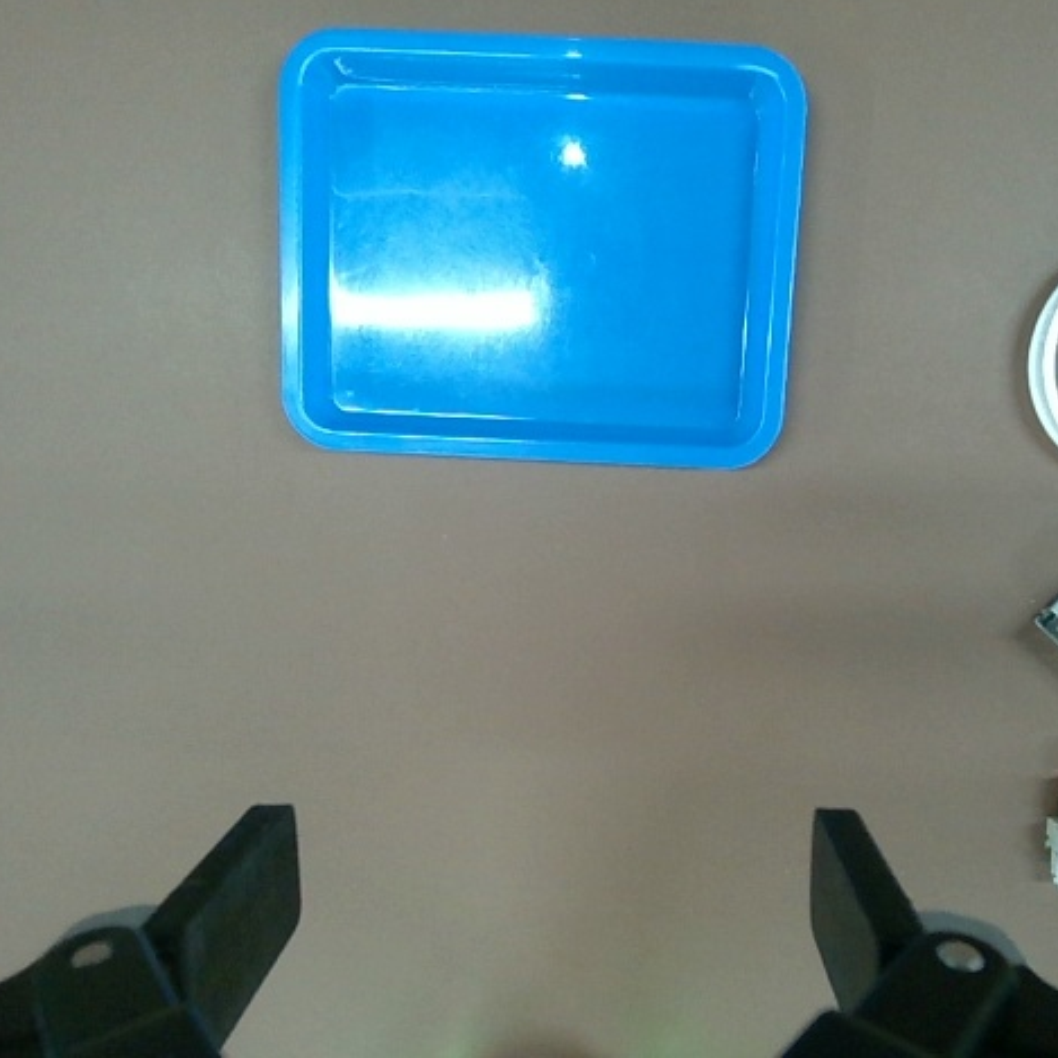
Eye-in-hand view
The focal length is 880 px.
[INFO] object width the blue tray near (540, 228): 33.2 centimetres
